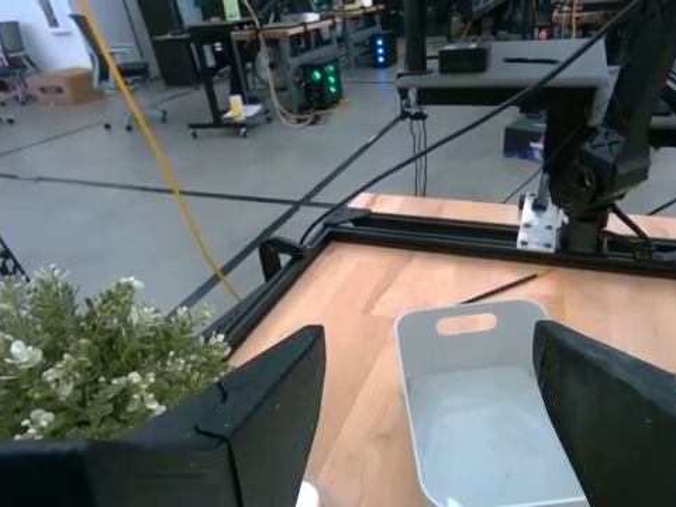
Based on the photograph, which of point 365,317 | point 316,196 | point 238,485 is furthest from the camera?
point 316,196

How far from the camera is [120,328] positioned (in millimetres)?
296

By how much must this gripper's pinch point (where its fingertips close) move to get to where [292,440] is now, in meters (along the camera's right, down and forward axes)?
(-0.030, 0.013, -0.026)

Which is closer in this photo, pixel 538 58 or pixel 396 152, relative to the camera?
pixel 538 58

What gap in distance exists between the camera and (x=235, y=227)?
113.20 inches

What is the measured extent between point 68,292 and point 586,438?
279mm

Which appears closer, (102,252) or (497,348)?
(497,348)

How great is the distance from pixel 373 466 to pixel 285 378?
34.7 centimetres

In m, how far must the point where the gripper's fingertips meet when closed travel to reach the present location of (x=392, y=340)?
0.42

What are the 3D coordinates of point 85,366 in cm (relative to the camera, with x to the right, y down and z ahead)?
(-12.4, 5.6, 23.8)

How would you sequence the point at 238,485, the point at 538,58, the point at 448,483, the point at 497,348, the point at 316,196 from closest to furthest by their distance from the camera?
the point at 238,485, the point at 448,483, the point at 497,348, the point at 538,58, the point at 316,196

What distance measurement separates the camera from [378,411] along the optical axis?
433mm

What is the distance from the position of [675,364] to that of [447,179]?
2.70 m

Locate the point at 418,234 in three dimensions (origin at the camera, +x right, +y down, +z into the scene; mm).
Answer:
(124, -29, 685)

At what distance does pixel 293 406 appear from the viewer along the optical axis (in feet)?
0.27

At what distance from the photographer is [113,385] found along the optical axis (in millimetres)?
248

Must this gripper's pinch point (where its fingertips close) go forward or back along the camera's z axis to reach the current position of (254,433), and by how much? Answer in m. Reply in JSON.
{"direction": "back", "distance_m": 0.041}

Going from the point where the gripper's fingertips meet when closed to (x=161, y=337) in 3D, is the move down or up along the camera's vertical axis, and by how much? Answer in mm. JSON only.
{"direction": "down", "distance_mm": 33}

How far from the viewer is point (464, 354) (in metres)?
0.45

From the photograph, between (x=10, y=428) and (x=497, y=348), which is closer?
(x=10, y=428)

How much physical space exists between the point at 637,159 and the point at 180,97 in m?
5.78

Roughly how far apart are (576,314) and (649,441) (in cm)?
50.3

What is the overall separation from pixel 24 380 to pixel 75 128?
6106 mm

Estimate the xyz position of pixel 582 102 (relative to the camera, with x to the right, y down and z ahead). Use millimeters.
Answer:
(491, -305, 869)

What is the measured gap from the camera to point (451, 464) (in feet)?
1.22

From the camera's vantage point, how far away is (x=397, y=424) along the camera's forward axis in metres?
0.42

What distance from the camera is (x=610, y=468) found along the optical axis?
0.236ft
